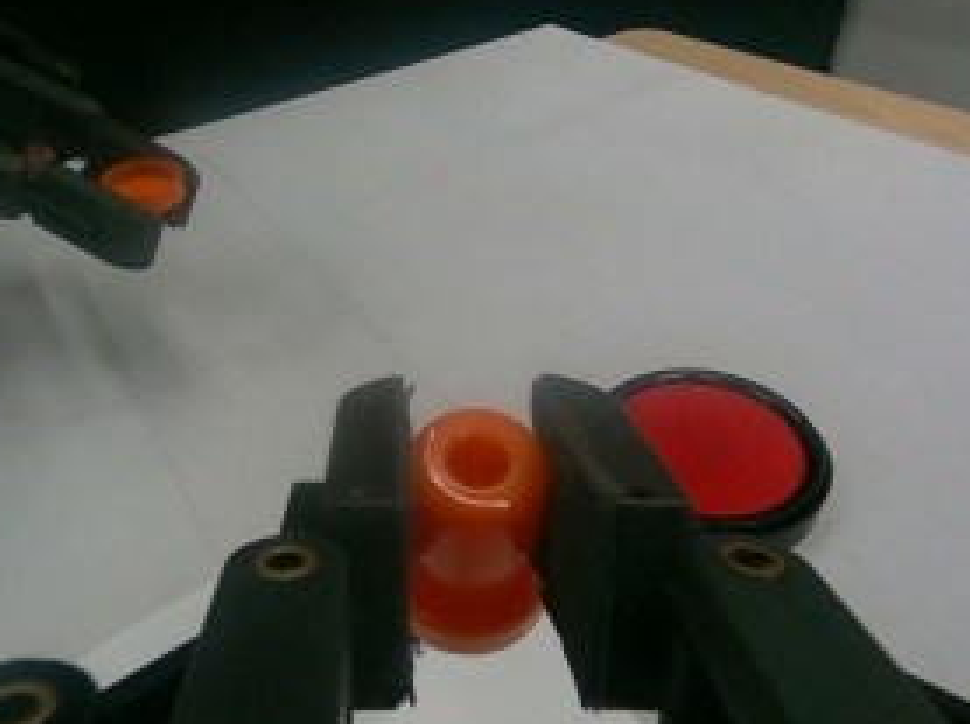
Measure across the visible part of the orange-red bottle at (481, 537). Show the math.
Actual size ≈ 3.0 cm
Edges: (481, 410), (481, 652)
Size in pixels = 652 − 410 = 242 px
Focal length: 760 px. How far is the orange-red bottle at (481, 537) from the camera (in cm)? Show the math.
Distance = focal length × actual size ÷ size in pixels = 760 × 3.0 ÷ 242 = 9.4 cm
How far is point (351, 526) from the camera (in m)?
0.073
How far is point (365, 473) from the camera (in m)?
0.078
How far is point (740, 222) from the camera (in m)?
0.337
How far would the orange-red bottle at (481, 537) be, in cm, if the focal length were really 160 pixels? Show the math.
Distance = focal length × actual size ÷ size in pixels = 160 × 3.0 ÷ 242 = 2.0 cm
